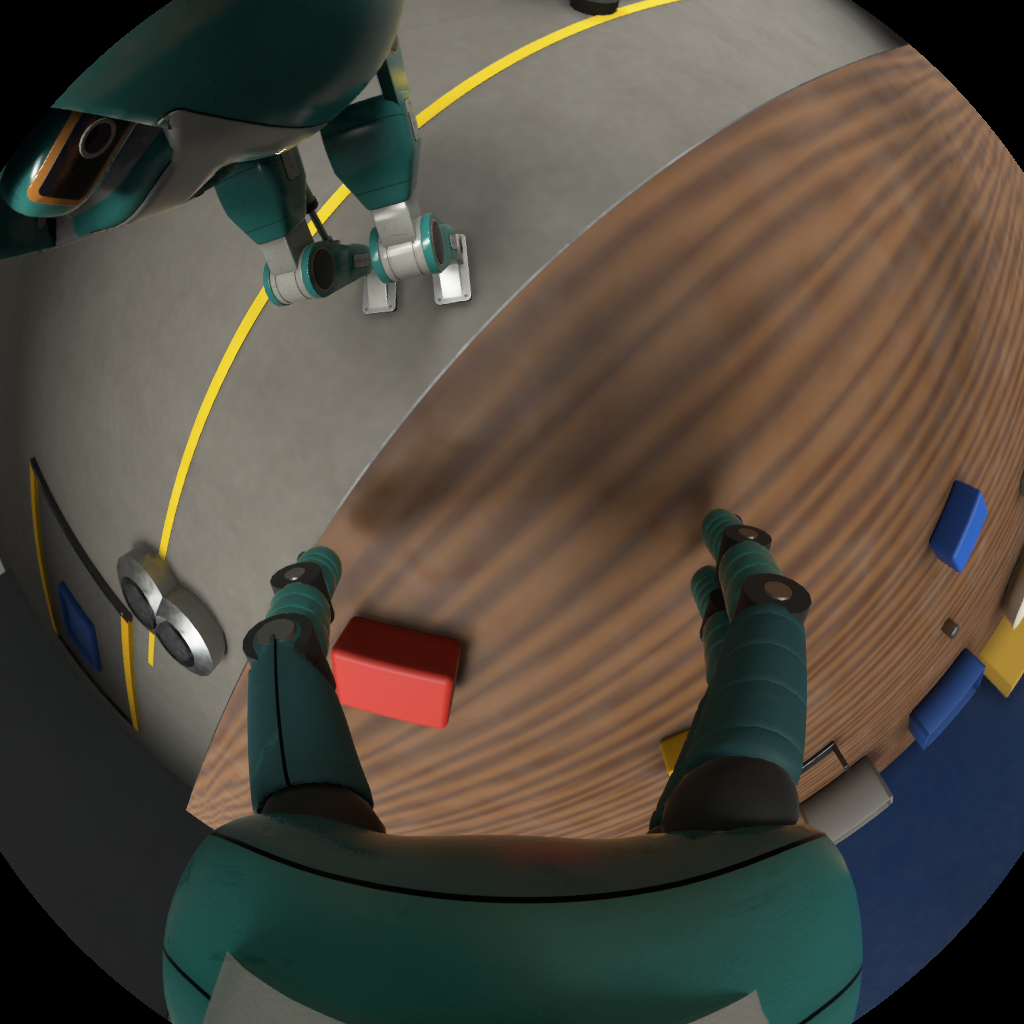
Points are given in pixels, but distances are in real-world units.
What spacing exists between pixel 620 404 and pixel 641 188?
0.097 metres

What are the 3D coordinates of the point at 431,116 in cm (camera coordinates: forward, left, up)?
(62.6, 23.9, 117.6)

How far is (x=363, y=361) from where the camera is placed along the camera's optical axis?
918 millimetres

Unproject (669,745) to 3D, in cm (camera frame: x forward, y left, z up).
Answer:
(20.2, -10.7, -15.9)

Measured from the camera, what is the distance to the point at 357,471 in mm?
1030

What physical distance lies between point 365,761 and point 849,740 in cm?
52.1

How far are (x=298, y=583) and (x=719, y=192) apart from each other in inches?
8.85

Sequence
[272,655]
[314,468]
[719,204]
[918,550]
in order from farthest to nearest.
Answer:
[314,468]
[918,550]
[719,204]
[272,655]

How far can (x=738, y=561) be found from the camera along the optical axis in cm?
8.4

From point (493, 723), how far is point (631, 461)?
174 mm

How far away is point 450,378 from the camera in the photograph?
0.449 feet

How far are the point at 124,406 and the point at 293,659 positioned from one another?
6.363 ft

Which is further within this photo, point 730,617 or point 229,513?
point 229,513

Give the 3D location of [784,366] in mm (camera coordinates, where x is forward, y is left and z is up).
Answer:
(128, -124, 66)

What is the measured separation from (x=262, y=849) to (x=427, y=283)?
1.064 m

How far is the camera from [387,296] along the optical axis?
0.830 metres

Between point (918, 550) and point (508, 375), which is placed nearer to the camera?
point (508, 375)

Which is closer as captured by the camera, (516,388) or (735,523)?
(735,523)

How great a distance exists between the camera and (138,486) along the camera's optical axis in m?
1.065

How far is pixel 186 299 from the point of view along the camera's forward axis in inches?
31.83

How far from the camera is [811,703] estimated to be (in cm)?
20.8

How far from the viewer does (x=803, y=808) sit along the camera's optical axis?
0.290 metres

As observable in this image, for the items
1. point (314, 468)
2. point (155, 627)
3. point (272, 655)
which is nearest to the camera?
point (272, 655)
